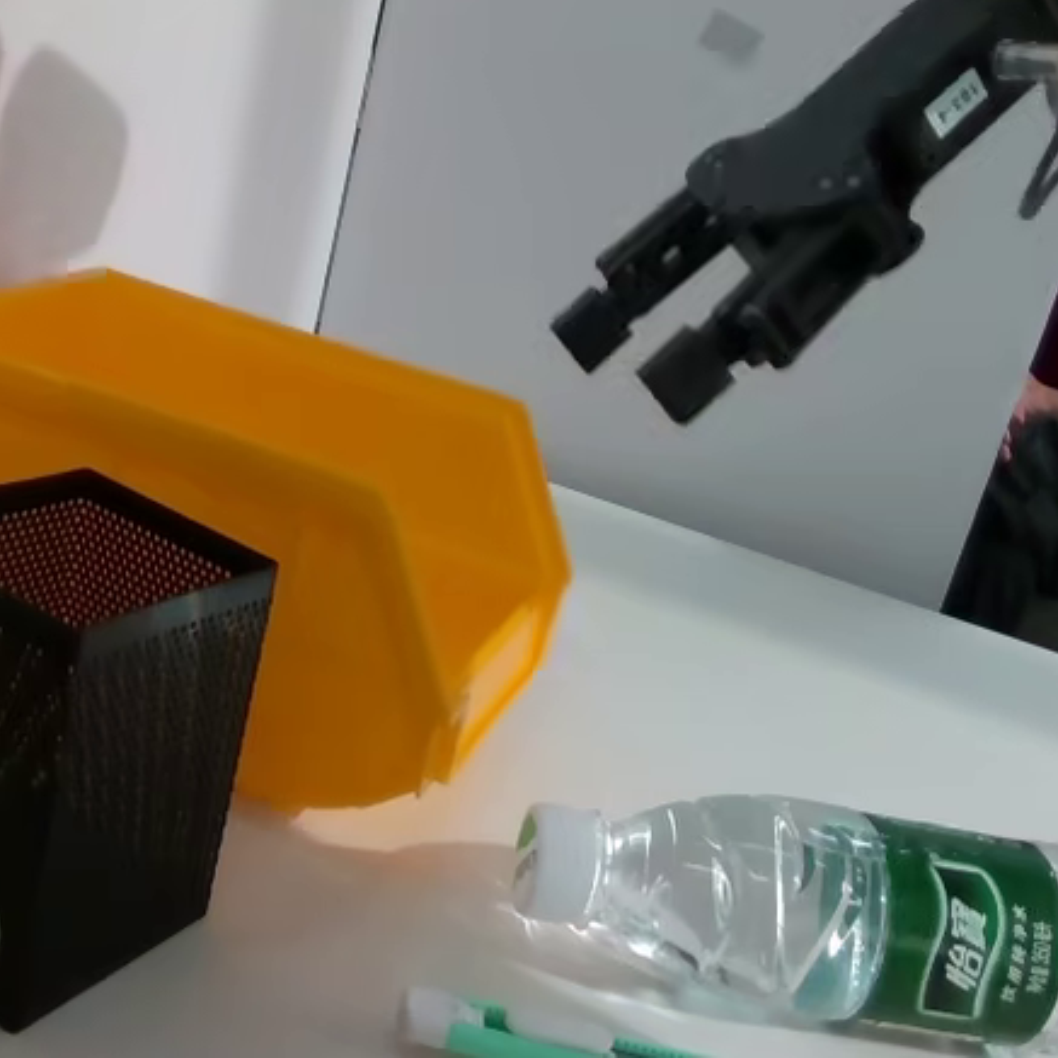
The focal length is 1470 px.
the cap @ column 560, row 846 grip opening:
2.3 cm
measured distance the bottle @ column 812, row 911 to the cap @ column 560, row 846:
7.0 cm
